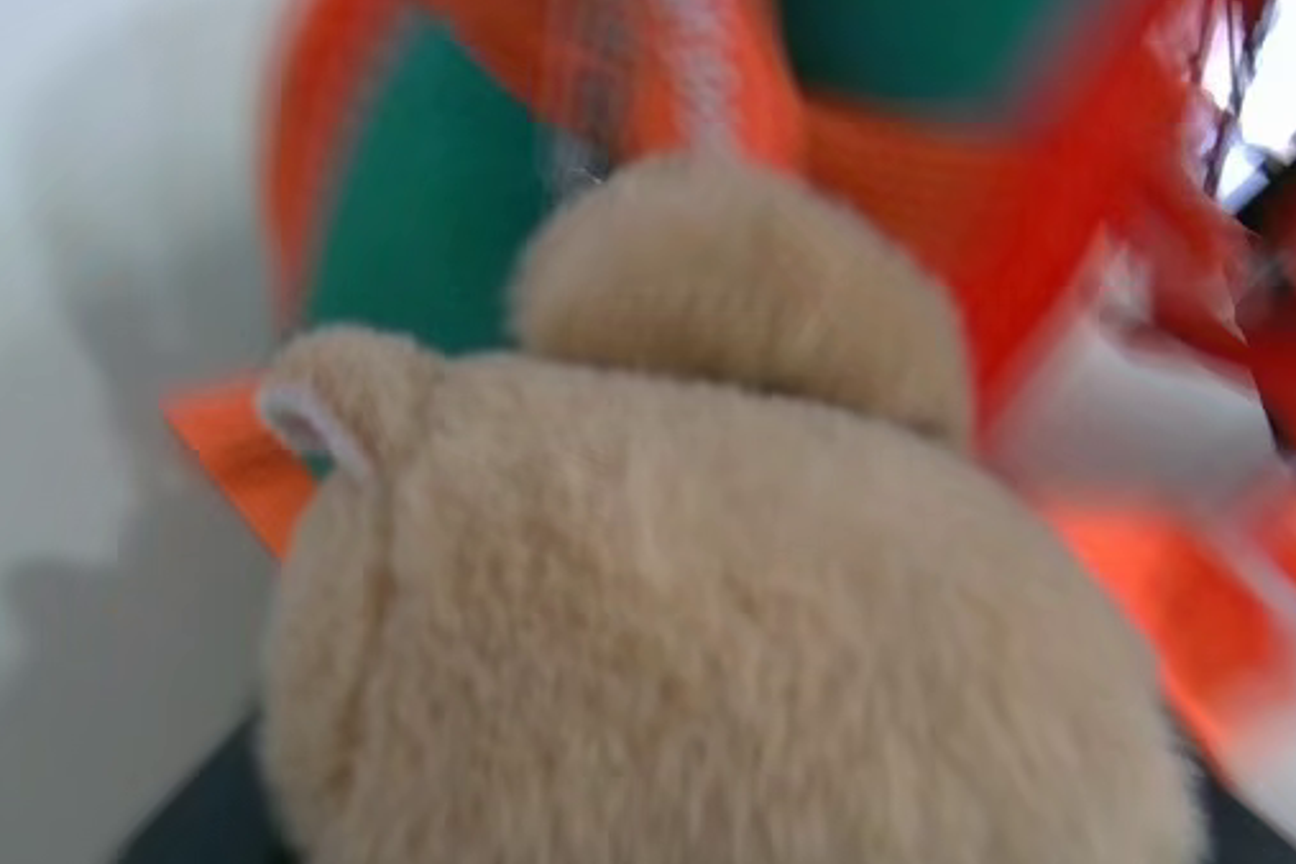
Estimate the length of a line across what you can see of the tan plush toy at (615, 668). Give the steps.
Real size: about 6.1 cm
Edge pixels: (264, 668), (1154, 668)
Apparent size = 1154 - 264 = 890 px
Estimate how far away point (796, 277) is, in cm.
7.8
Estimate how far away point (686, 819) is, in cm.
5.5
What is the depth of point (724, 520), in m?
0.062
